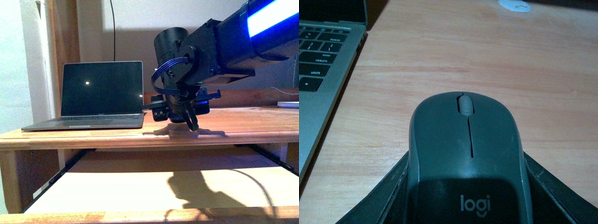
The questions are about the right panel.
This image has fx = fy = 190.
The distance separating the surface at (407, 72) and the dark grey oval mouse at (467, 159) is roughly 14.1 centimetres.
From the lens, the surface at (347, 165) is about 12.4 centimetres away.
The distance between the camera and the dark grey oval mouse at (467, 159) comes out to 7.6 centimetres.
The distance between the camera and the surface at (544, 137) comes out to 16.4 centimetres.
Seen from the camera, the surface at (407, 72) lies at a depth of 19.3 centimetres.
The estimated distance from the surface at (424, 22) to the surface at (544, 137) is 22.2 centimetres.
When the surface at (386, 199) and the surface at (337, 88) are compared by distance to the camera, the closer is the surface at (386, 199).
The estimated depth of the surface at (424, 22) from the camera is 26.9 centimetres.
